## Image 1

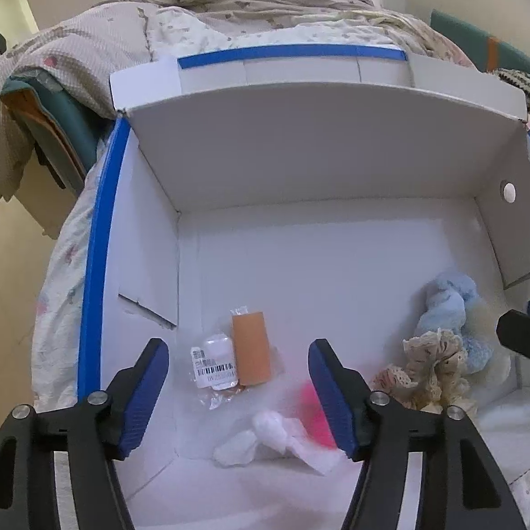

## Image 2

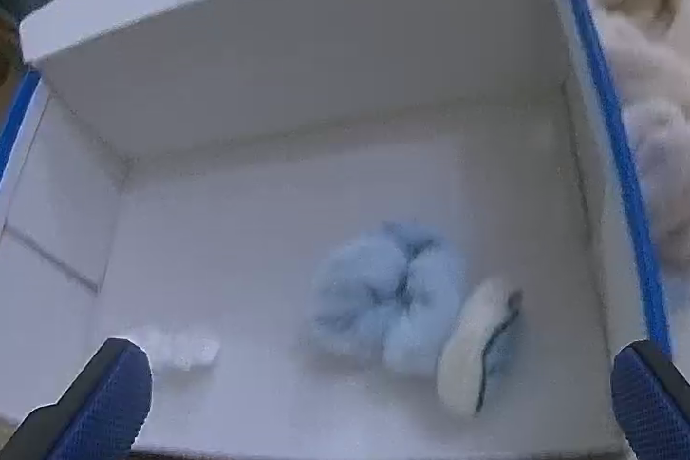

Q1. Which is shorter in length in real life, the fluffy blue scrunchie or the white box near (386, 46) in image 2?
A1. fluffy blue scrunchie

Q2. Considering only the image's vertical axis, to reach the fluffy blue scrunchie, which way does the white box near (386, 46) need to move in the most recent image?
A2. down

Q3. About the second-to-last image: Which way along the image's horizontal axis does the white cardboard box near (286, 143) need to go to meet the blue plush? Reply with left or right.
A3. right

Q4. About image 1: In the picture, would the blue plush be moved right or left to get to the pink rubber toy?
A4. left

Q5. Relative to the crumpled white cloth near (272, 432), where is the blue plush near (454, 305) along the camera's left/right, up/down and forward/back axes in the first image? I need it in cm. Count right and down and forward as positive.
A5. [+12.8, -8.4, -1.3]

